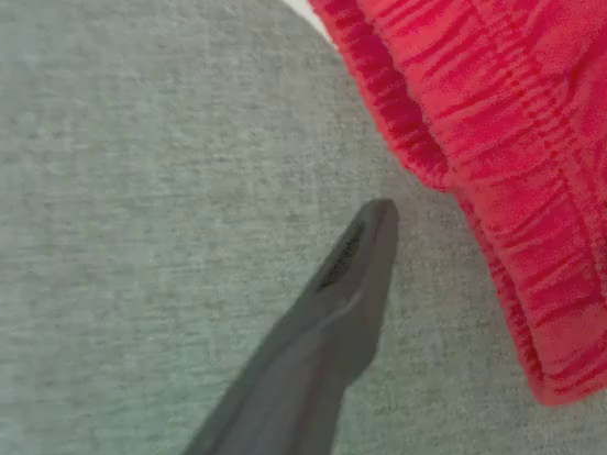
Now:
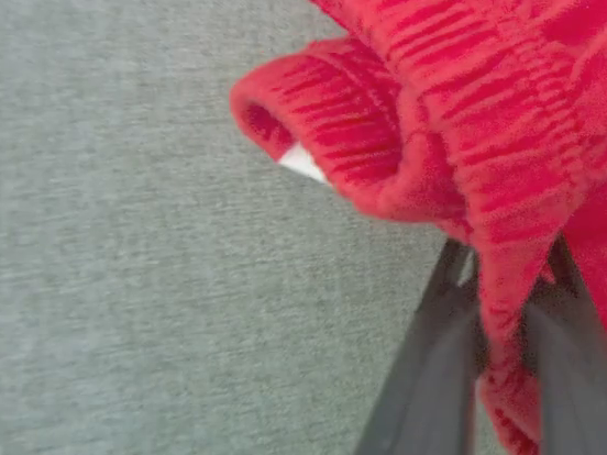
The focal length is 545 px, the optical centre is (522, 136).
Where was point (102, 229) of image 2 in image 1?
[18, 98]
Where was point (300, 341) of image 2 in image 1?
[265, 262]
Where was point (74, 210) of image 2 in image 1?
out of view
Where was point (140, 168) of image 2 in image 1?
[70, 26]
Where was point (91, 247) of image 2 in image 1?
[2, 121]
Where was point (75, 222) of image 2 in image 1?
out of view
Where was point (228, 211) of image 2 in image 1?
[181, 91]
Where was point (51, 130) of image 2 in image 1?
out of view
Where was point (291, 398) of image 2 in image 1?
[250, 331]
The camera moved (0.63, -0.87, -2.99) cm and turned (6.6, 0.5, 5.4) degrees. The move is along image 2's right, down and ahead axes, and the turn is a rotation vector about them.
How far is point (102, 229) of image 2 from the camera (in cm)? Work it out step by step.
Match in image 1: (18, 98)
Lens distortion: too large to triangulate
Estimated depth ≈ 12.1 cm
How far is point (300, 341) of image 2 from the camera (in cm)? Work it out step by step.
Match in image 1: (265, 262)
Lens distortion: small
With the camera's turn undone = (265, 262) rotated by (-6.6, -0.5, -5.4) degrees = (266, 356)
Disparity in x = 266 - 300 = -34 px
Pixels from centre = 266 - 522 = -256 px
Depth = (focal length * move right - pixels from centre * move ahead) / disparity = (545 * 0.63 - (-256) * (-2.99)) / (-34) = (343.35 - 765.44) / (-34) = -422.09 / (-34) = 12.4 cm
